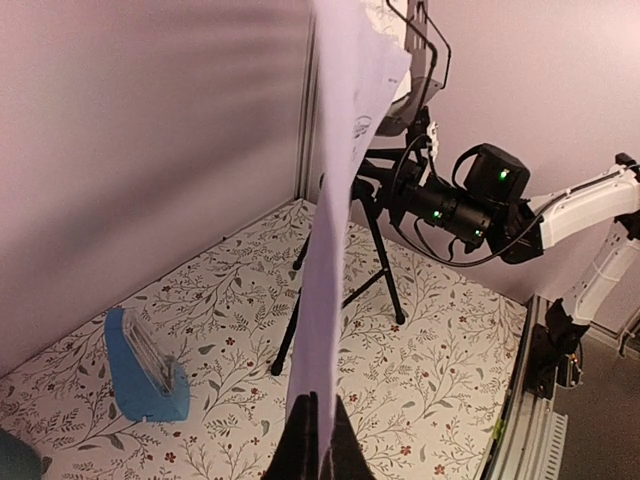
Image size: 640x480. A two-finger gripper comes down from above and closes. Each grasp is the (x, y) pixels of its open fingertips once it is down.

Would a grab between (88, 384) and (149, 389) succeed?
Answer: No

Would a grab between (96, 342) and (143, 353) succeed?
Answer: Yes

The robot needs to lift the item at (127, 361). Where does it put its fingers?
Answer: [[99, 347], [147, 325]]

